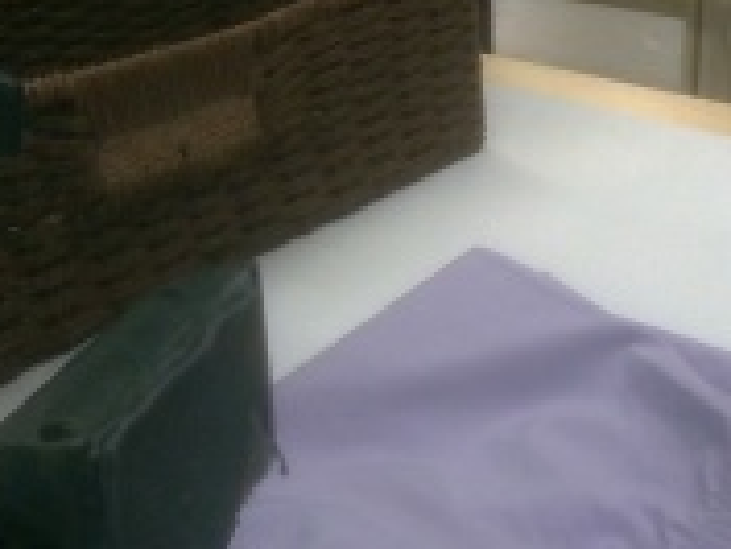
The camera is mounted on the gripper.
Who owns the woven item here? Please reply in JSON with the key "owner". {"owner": "can't tell from the photo"}
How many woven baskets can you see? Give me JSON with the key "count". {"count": 1}
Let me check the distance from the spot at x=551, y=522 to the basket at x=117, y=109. Roughly 24.2cm.
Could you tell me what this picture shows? A brown woven basket and a piece of light purple fabric are on a white surface, with a dark green gripper part at the lower left.
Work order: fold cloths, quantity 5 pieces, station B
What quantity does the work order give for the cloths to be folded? The work order gives a quantity of 5 pieces.
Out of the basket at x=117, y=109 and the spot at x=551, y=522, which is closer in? The spot at x=551, y=522.
